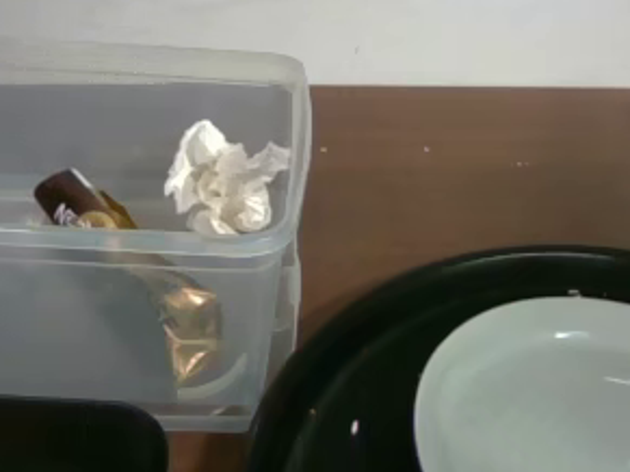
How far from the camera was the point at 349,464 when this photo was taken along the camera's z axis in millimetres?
299

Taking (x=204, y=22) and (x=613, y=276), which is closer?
(x=613, y=276)

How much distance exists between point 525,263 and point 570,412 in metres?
0.097

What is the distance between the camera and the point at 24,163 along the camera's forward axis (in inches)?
17.27

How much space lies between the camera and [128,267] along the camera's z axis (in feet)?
0.809

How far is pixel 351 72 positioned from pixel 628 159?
0.242 metres

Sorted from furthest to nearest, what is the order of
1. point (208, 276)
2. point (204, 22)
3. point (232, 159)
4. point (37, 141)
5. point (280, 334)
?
point (204, 22), point (37, 141), point (232, 159), point (280, 334), point (208, 276)

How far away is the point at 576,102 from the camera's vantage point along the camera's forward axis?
2.071ft

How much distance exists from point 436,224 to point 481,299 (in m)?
0.084

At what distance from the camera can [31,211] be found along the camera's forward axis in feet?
1.423

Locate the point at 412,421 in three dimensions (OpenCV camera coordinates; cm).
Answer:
(4.3, 8.3, 31.9)

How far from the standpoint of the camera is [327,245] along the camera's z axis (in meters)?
0.432

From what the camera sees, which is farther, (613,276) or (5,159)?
(5,159)

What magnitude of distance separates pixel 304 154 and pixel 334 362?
101mm

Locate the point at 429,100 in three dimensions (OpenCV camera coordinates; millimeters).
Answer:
(101, -119, 616)

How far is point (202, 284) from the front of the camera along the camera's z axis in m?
0.255

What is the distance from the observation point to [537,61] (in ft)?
2.102

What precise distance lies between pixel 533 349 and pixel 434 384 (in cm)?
7.0

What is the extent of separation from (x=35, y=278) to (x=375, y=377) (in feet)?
0.540

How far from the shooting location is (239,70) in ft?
1.282

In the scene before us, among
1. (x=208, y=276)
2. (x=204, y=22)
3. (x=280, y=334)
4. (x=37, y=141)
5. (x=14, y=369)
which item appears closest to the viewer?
(x=208, y=276)

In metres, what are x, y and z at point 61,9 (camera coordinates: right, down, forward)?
(-0.208, -0.186, 0.565)

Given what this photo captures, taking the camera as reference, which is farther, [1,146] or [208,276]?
[1,146]
